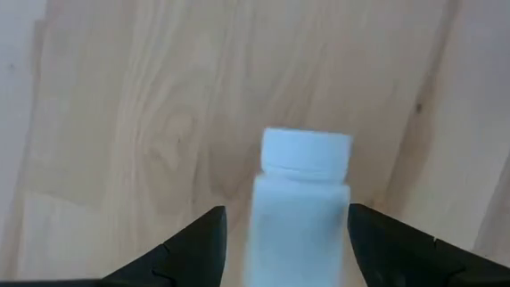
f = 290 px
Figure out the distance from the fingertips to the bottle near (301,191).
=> 11 mm
